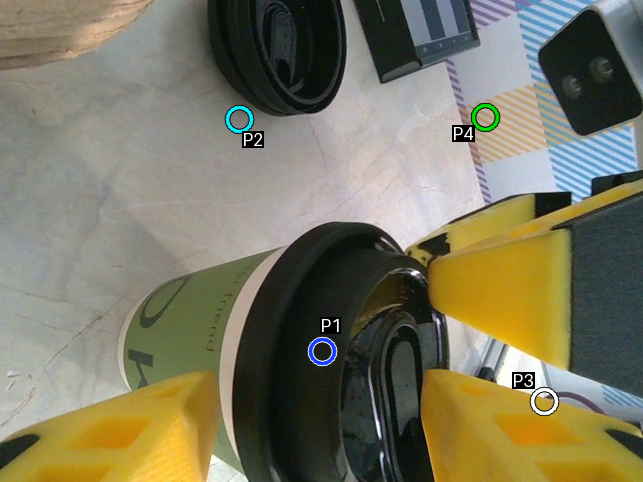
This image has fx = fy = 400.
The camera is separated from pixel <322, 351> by 88mm.
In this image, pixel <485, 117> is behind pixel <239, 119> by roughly 317mm.
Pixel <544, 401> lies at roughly 72mm from the camera.
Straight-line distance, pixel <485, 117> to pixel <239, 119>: 439mm.
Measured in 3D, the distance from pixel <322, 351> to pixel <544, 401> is 44mm.
